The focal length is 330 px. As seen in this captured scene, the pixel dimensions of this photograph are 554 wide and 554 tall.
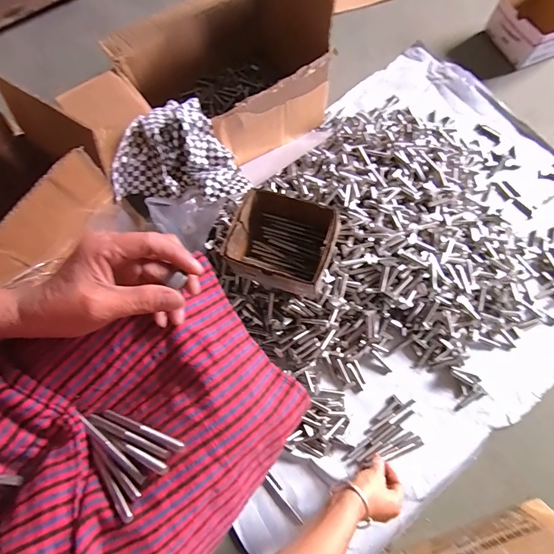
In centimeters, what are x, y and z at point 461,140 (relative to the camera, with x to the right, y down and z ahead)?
(41.0, -30.3, 74.3)

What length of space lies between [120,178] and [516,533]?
78.7cm

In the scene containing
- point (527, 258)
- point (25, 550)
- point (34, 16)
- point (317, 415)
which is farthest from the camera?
point (34, 16)

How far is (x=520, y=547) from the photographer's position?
44.4 cm

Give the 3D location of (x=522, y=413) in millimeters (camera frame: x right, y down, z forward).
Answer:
(424, 235, 576)

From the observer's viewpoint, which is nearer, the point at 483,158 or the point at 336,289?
the point at 336,289

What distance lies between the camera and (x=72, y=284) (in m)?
0.231

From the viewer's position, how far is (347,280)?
0.579m

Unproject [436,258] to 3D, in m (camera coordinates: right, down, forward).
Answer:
(0.278, -0.033, 0.584)

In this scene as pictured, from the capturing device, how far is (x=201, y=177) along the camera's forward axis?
547 mm

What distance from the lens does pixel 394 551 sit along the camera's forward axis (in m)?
0.526

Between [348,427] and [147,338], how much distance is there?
0.434 metres

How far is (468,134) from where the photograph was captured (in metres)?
0.751

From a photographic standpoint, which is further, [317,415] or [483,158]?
[483,158]

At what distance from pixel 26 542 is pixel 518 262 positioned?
803 millimetres

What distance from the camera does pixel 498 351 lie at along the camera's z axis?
616 millimetres

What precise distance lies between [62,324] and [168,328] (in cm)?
7.8

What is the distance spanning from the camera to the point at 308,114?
0.687 m

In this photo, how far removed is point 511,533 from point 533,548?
0.112 ft

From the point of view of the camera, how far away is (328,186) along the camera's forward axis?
622 mm

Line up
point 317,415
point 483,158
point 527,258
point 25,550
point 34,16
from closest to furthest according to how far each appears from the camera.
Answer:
1. point 25,550
2. point 317,415
3. point 527,258
4. point 483,158
5. point 34,16

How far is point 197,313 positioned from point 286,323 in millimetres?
301

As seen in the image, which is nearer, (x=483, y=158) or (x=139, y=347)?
(x=139, y=347)
